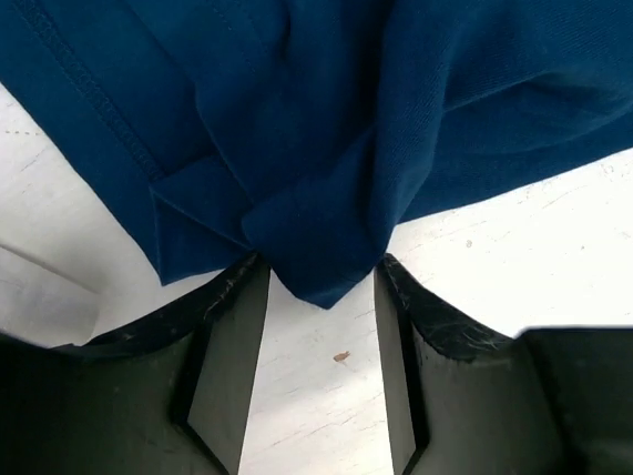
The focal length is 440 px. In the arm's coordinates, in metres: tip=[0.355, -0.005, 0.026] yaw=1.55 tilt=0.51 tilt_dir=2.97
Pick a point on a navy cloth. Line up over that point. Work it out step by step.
Navy cloth: pixel (285, 100)
Going straight down, the gripper lands at: (319, 261)
Error right in the image ≈ -0.009 m
Error up in the image ≈ 0.054 m
Image right, in the arm's axes = (cos(yaw), sin(yaw)) = (cos(1.55), sin(1.55)) = (0.021, 1.000)
Image up, in the arm's axes = (-sin(yaw), cos(yaw)) = (-1.000, 0.021)
Move = error right × image right + error up × image up = -0.009 × (0.021, 1.000) + 0.054 × (-1.000, 0.021) = (-0.054, -0.008) m
New position = tip + move = (0.355, -0.005) + (-0.054, -0.008) = (0.301, -0.013) m
Length of the move = √((-0.054)² + (-0.008)²) = 0.055 m
Already lined up (within 0.02 m)? 0.055 ≥ 0.02, so no
